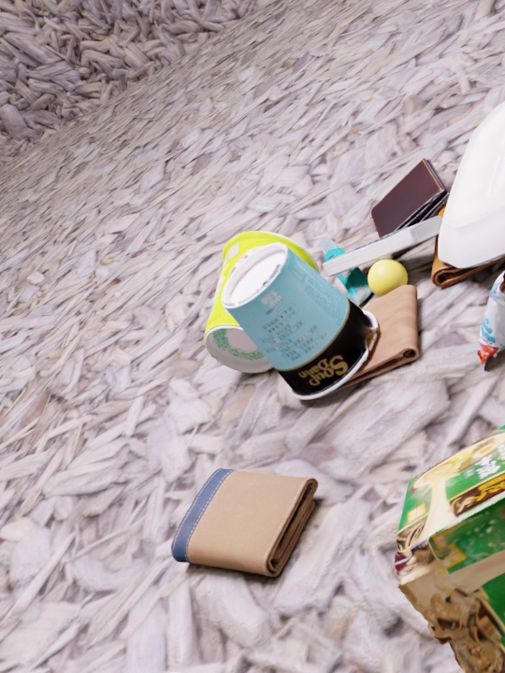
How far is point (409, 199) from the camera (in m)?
0.961
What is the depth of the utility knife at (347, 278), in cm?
97.3
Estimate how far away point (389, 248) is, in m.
0.882
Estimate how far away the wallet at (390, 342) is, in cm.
82.7
